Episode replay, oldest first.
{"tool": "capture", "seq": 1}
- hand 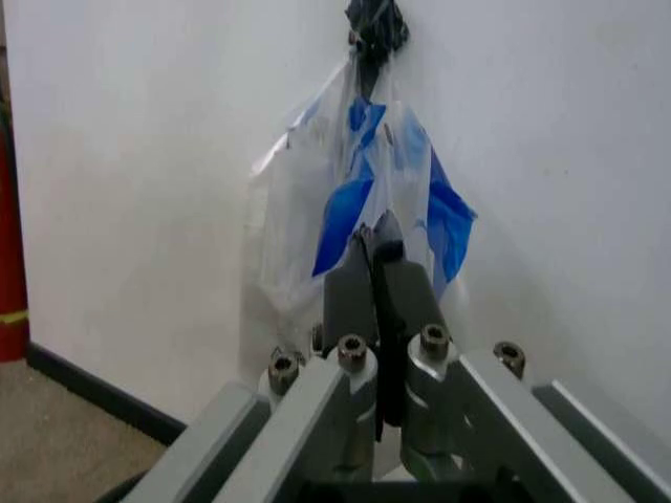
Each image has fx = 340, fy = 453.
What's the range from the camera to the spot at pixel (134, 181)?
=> 616 mm
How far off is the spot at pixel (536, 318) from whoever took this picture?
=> 413 mm
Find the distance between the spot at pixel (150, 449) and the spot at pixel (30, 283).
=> 428 mm
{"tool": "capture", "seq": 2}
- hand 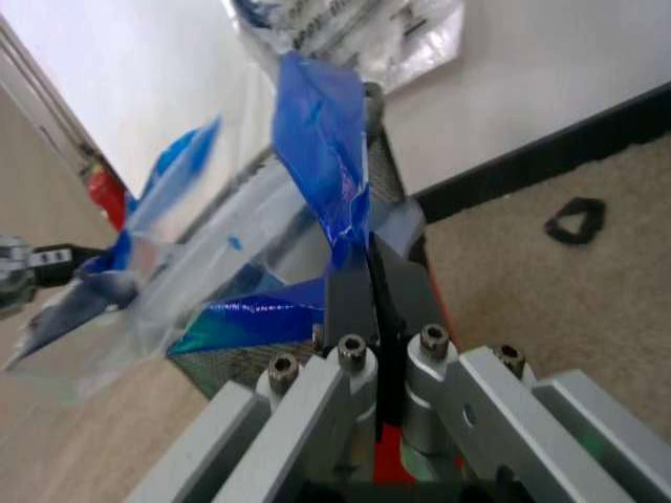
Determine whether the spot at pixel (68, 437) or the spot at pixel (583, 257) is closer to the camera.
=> the spot at pixel (583, 257)
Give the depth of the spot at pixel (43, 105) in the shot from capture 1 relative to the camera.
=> 678 mm
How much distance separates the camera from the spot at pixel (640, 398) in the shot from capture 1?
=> 387 mm
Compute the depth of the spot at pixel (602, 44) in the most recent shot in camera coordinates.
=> 399 mm
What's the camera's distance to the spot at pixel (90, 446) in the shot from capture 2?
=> 915 mm
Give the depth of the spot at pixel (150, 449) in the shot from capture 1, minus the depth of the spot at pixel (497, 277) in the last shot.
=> 215 mm
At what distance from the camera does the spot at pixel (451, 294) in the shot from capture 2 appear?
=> 477 mm
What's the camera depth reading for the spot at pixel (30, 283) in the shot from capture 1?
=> 773 mm
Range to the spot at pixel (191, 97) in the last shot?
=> 695 mm
